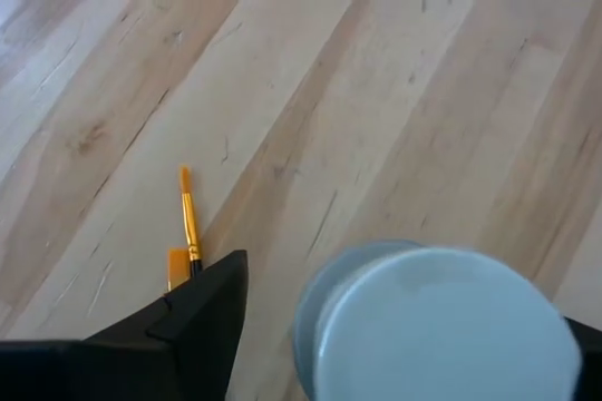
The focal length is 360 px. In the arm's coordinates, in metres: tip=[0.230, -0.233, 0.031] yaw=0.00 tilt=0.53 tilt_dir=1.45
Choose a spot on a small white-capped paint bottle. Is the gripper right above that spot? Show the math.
Small white-capped paint bottle: at (435, 323)
Spot straight below the gripper: (320, 267)
Offset right in the image ≈ 0.007 m
Offset up in the image ≈ -0.009 m
Image right, in the arm's axes = (cos(yaw), sin(yaw)) = (cos(0.00), sin(0.00)) = (1.000, 0.000)
Image up, in the arm's axes = (-sin(yaw), cos(yaw)) = (0.000, 1.000)
Move = offset right × image right + offset up × image up = 0.007 × (1.000, 0.000) + (-0.009) × (0.000, 1.000) = (0.007, -0.009) m
New position = tip + move = (0.230, -0.233) + (0.007, -0.009) = (0.237, -0.242) m
Length of the move = √(0.007² + (-0.009)²) = 0.011 m
Lined up (within 0.02 m)? 0.011 < 0.02, so yes
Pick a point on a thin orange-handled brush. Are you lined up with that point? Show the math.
Thin orange-handled brush: at (187, 227)
Spot straight below the gripper: (320, 267)
Offset right in the image ≈ -0.050 m
Offset up in the image ≈ 0.015 m
Image right, in the arm's axes = (cos(yaw), sin(yaw)) = (cos(0.00), sin(0.00)) = (1.000, 0.000)
Image up, in the arm's axes = (-sin(yaw), cos(yaw)) = (0.000, 1.000)
Move = offset right × image right + offset up × image up = -0.050 × (1.000, 0.000) + 0.015 × (0.000, 1.000) = (-0.050, 0.015) m
New position = tip + move = (0.230, -0.233) + (-0.050, 0.015) = (0.180, -0.218) m
Length of the move = √((-0.050)² + 0.015²) = 0.052 m
Lined up (within 0.02 m)? 0.052 ≥ 0.02, so no
